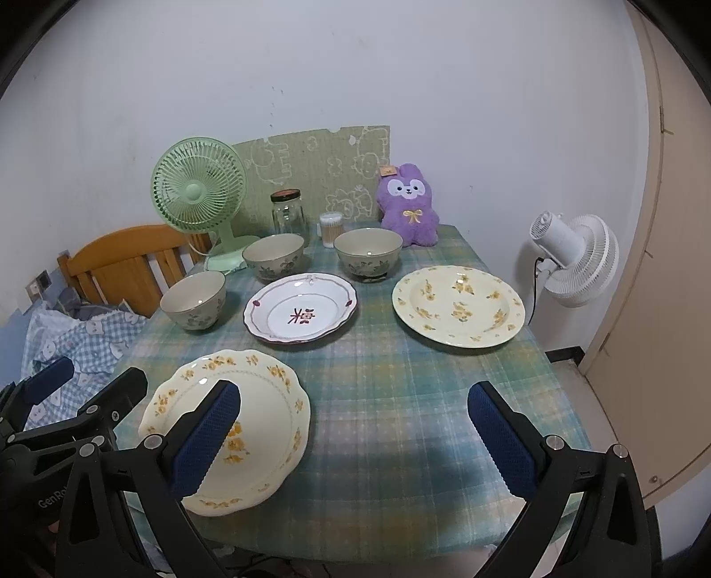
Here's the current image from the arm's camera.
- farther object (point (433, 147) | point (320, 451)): Point (433, 147).
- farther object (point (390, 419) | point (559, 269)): Point (559, 269).
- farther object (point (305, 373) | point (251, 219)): Point (251, 219).
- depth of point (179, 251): 767mm.
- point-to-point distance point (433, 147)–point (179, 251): 838mm.
